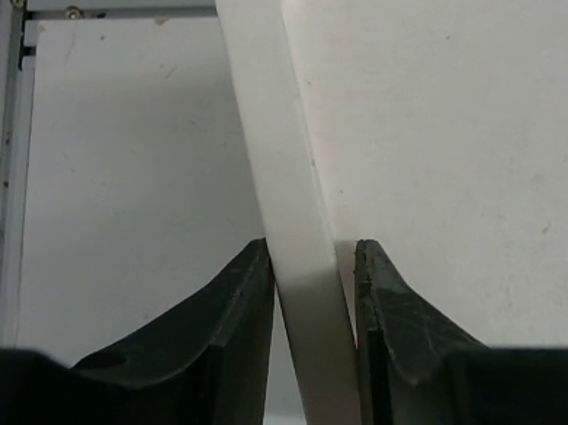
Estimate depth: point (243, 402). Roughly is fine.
Point (243, 402) has a depth from the camera of 10 cm.

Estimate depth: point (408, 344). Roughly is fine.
Point (408, 344) has a depth from the camera of 8 cm.

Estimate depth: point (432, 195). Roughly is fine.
Point (432, 195) has a depth from the camera of 15 cm.

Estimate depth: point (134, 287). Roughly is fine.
Point (134, 287) has a depth from the camera of 40 cm.

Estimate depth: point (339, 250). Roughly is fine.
Point (339, 250) has a depth from the camera of 15 cm.

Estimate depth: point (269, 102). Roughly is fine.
Point (269, 102) has a depth from the camera of 13 cm.

